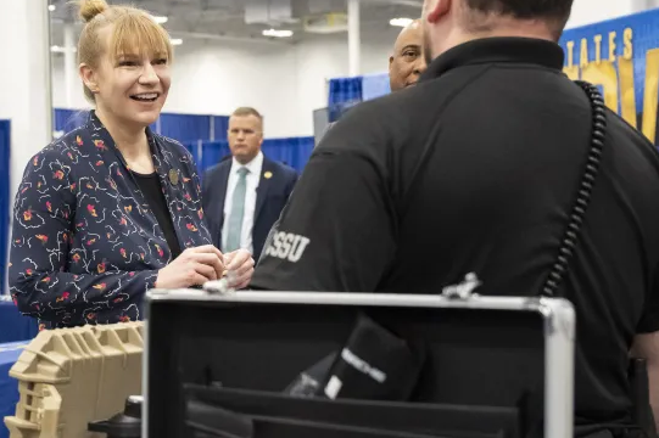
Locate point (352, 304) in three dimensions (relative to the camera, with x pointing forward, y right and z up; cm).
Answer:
(130, 2, -8)

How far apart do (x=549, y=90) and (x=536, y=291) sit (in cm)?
21

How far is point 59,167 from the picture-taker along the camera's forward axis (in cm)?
245

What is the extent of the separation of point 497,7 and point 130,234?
111cm

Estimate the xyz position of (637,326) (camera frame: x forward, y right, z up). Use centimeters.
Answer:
(164, 34, -12)

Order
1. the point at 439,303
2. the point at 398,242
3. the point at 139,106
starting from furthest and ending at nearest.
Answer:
the point at 139,106
the point at 398,242
the point at 439,303

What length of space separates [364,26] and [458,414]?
23.0 metres

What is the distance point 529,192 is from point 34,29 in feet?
34.2

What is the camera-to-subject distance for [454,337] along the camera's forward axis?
1290 mm

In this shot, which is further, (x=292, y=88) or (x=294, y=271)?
(x=292, y=88)

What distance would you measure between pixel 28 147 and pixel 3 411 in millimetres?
7551

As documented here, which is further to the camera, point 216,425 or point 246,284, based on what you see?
point 246,284

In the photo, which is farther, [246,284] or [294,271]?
[246,284]

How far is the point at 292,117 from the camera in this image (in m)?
24.4

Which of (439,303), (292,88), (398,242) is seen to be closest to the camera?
(439,303)

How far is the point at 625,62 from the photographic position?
7.58 m

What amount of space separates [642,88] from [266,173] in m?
1.97

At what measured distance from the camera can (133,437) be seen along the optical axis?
69.7 inches

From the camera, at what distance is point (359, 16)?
22.2 meters

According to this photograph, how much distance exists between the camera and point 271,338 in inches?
54.0

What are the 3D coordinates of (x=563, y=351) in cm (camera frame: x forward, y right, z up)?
(118, 19, -11)

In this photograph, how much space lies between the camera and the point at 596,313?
1.51 metres

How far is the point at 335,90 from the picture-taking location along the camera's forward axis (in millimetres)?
11100
